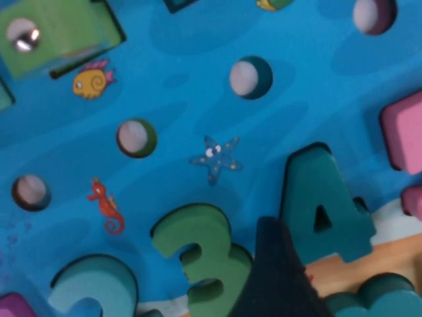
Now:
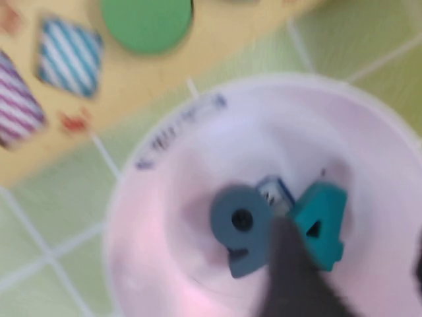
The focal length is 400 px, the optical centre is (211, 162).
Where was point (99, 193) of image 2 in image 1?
out of view
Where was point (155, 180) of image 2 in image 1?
out of view
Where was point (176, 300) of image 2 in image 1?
out of view
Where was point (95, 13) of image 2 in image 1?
out of view
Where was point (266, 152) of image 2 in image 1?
out of view
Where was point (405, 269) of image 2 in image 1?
out of view
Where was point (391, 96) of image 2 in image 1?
out of view
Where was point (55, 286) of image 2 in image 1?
out of view
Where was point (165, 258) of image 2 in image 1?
out of view
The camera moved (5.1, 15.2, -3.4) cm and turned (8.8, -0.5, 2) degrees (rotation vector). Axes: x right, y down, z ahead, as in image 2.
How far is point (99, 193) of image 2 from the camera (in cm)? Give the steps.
Same point in image 1: out of view, so can't triangulate
Depth ≈ 18.4 cm
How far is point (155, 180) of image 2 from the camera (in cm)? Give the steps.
Same point in image 1: out of view, so can't triangulate
Depth ≈ 17.3 cm
